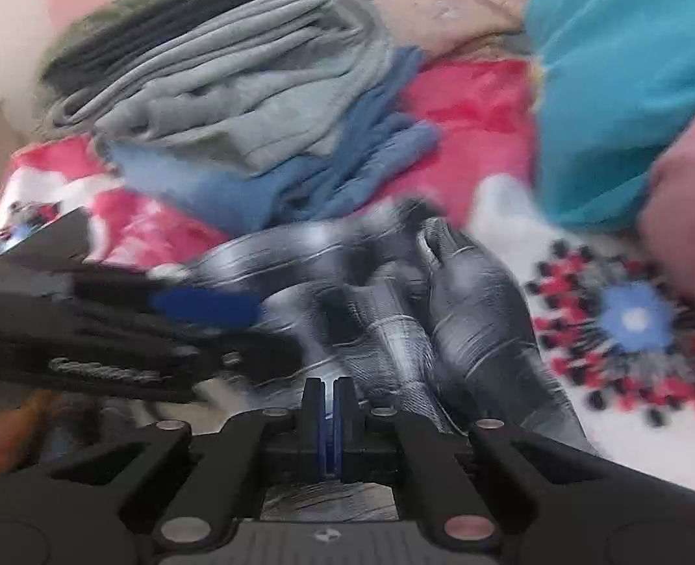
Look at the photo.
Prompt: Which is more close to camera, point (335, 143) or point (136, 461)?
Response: Point (136, 461)

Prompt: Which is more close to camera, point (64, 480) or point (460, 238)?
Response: Point (64, 480)

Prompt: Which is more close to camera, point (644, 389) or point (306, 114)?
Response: Point (644, 389)

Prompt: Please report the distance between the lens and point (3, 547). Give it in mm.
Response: 44 millimeters

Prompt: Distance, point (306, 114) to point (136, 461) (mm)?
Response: 311 millimeters

